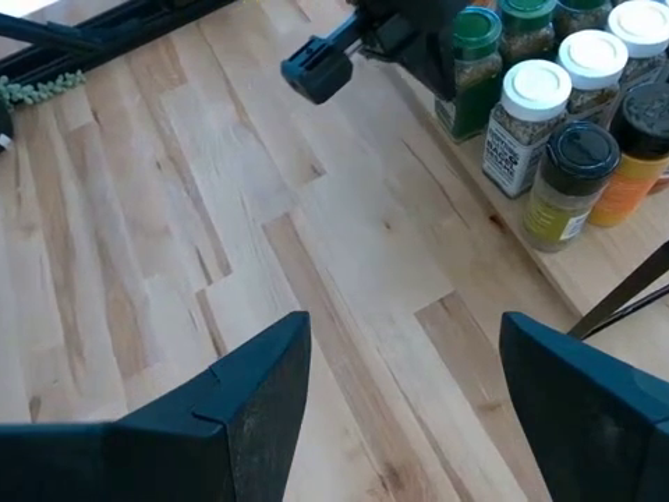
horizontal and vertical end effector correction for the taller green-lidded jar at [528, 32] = right: 112 millimeters / up: 92 millimeters
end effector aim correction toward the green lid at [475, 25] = right: 71 millimeters / up: 96 millimeters
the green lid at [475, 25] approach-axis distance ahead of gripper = 275 millimeters
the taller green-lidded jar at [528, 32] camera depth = 339 millimeters
